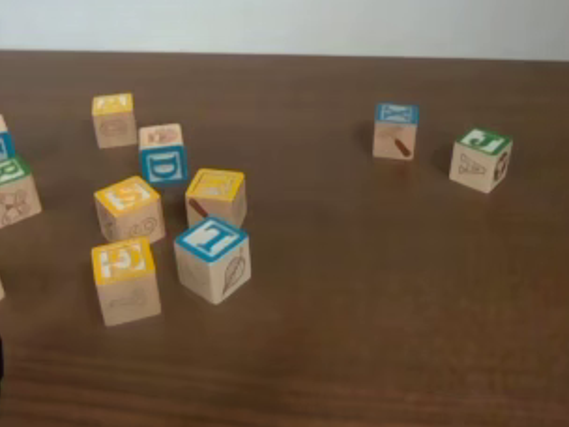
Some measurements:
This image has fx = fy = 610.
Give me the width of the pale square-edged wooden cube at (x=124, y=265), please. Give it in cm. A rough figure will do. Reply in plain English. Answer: Approximately 3 centimeters.
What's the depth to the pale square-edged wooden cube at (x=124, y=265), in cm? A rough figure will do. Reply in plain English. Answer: Roughly 32 centimeters from the viewpoint.
